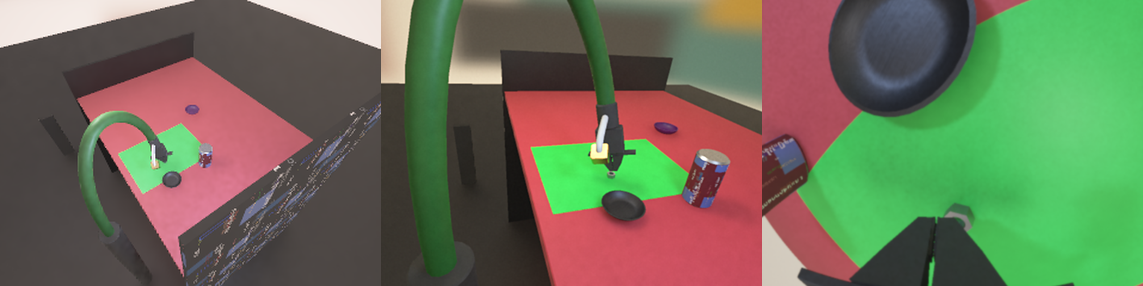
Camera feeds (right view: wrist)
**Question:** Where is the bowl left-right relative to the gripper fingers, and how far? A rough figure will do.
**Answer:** left: 0.02 m

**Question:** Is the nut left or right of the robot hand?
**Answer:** right

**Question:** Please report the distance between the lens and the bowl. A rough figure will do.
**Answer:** 0.09 m

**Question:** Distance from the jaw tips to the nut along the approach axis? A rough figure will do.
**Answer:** 0.02 m

